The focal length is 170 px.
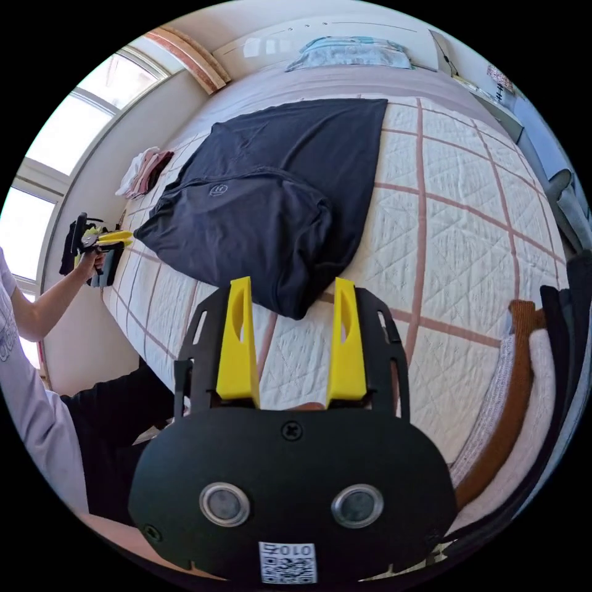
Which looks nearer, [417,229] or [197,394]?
[197,394]

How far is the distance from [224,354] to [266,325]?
0.142m

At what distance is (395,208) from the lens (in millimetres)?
180

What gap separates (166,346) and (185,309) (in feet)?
0.333

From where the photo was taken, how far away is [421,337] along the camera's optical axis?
0.153m

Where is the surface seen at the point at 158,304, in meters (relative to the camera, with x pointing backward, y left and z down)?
(-0.306, 0.307, 0.007)

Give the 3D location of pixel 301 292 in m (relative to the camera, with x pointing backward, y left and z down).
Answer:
(-0.190, -0.005, -0.009)

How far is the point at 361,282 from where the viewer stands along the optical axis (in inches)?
7.19

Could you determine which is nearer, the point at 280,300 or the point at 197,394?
the point at 197,394

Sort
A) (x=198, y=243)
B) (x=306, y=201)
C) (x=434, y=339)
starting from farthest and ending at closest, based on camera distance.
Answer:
1. (x=198, y=243)
2. (x=306, y=201)
3. (x=434, y=339)

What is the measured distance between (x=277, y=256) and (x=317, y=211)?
7.8cm

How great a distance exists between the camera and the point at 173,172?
420 millimetres

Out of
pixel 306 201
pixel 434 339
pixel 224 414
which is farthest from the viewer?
pixel 306 201

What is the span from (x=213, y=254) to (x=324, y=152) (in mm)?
253

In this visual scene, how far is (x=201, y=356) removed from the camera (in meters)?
0.069

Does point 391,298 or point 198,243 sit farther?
point 198,243

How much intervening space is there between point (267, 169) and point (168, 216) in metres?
0.290

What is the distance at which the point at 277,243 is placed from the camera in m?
0.213

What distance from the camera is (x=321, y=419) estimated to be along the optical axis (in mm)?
47

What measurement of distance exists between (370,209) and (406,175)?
92 millimetres

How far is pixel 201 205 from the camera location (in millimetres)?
292

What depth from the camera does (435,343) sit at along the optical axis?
14.6 centimetres

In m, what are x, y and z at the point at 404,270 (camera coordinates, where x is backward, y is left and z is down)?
(-0.169, -0.120, -0.034)
